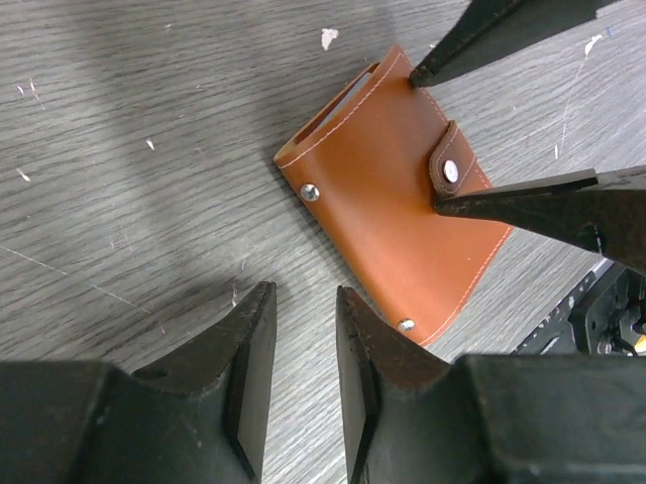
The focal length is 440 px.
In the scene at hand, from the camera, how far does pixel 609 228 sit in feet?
0.347

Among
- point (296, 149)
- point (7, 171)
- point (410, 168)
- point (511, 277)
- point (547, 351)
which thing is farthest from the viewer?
point (547, 351)

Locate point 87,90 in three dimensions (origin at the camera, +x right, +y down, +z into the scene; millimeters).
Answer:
(-66, -43, 120)

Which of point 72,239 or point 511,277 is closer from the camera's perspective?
point 72,239

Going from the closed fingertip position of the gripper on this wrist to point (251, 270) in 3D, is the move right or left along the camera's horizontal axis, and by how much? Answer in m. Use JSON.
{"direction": "left", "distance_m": 0.019}

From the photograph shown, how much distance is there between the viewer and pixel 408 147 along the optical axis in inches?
6.81

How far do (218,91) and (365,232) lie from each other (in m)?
0.072

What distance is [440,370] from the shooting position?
77 millimetres

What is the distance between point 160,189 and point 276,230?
0.143 feet

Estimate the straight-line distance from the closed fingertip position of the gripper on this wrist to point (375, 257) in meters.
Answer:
0.035

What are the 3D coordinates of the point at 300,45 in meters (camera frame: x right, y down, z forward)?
(-0.009, -0.073, 0.161)

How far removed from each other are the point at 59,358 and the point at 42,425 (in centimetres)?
10.5

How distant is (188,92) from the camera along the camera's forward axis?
0.450ft

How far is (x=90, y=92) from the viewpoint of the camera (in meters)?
0.120

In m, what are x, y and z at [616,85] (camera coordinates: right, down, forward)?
(0.219, -0.117, 0.330)

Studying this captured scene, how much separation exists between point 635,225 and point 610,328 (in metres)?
0.272

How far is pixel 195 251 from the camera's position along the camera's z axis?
5.56 inches

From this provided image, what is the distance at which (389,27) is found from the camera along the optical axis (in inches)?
7.40

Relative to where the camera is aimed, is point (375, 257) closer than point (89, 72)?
No

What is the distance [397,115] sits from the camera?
169 millimetres

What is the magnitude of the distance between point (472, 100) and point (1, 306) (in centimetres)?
21.7

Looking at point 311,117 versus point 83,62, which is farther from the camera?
point 311,117

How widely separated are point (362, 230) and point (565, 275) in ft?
0.660

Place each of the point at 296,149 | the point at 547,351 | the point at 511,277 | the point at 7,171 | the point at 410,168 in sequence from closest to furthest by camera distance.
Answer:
the point at 7,171, the point at 296,149, the point at 410,168, the point at 511,277, the point at 547,351

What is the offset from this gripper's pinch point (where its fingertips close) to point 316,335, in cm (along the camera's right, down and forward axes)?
(0.4, 1.8, 2.4)

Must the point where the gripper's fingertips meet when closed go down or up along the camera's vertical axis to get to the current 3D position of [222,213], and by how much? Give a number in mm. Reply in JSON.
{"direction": "up", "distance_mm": 28}

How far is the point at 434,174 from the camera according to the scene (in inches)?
6.94
